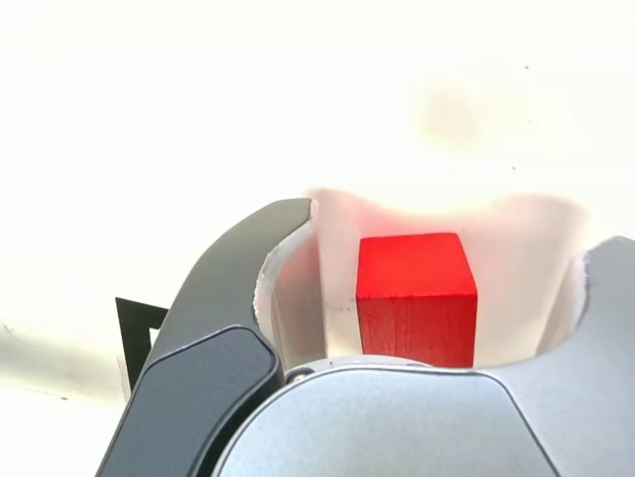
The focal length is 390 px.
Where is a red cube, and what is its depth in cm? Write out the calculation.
Pixel: (415, 297)
Edges: (356, 300), (476, 300)
Size in the image = 476 - 356 = 120 px
Physical size ≈ 3.7 cm
Depth = focal length × physical size / size in the image = 390 × 3.7 / 120 = 12.0 cm
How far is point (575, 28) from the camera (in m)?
0.12
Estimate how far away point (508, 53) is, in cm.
12.4
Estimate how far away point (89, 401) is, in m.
0.27
